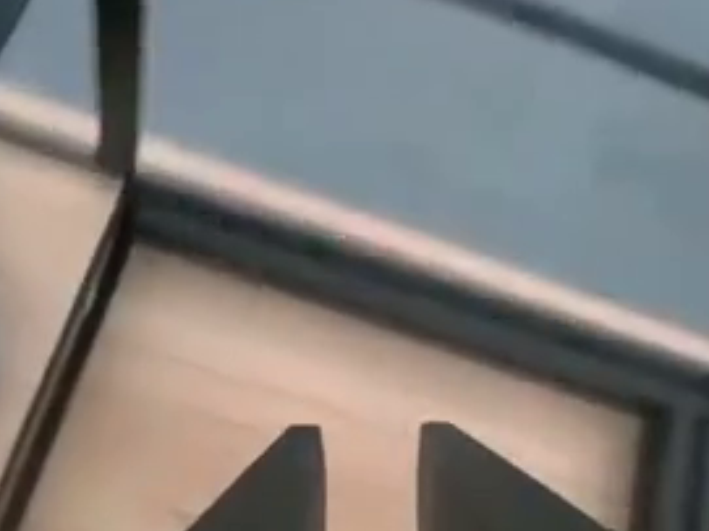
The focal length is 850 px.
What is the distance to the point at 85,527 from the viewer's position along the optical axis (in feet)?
0.798

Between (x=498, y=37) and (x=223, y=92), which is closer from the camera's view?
(x=223, y=92)

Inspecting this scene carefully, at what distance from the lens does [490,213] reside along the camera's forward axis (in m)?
1.332

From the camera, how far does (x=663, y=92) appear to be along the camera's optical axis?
5.011 ft

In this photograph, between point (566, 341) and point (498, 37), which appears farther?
point (498, 37)

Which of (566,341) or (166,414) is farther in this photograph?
(566,341)

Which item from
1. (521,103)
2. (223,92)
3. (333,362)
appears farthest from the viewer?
(521,103)

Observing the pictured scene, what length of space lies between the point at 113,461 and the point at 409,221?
3.459 feet

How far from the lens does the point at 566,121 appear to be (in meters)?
1.445

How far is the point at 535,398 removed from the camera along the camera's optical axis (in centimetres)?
29.7

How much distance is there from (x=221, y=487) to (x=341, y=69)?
118.0 centimetres

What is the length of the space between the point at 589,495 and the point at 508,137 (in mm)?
1162

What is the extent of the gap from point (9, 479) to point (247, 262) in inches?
4.01

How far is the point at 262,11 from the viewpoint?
4.549 ft

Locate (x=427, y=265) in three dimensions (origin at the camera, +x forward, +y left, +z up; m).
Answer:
(0.292, -0.024, 0.000)

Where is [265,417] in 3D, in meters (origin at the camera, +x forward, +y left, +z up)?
(0.271, 0.029, -0.049)

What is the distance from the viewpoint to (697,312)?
135.1 cm

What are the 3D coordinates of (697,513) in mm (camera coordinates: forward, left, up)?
(278, -110, -81)

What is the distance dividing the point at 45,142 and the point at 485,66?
1.273m

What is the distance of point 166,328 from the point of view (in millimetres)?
274

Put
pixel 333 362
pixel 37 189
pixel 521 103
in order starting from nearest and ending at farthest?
pixel 37 189, pixel 333 362, pixel 521 103

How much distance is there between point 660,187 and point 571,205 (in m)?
0.174

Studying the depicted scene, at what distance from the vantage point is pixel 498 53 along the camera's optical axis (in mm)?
1473
